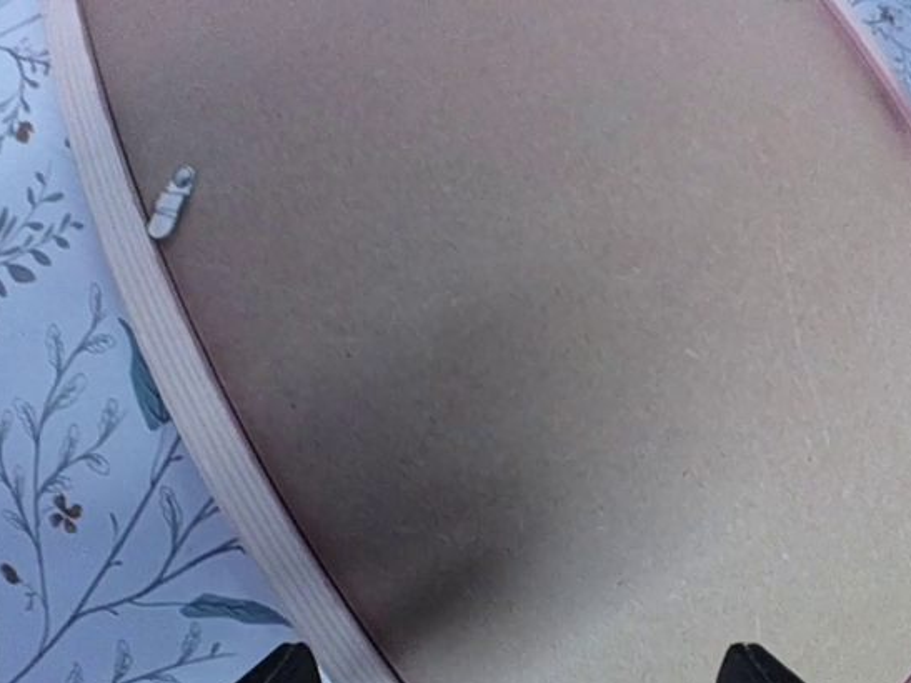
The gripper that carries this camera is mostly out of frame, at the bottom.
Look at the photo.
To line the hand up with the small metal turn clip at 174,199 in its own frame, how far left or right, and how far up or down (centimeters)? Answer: left by 9.8cm, up by 7.9cm
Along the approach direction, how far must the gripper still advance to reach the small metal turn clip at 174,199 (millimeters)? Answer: 83mm
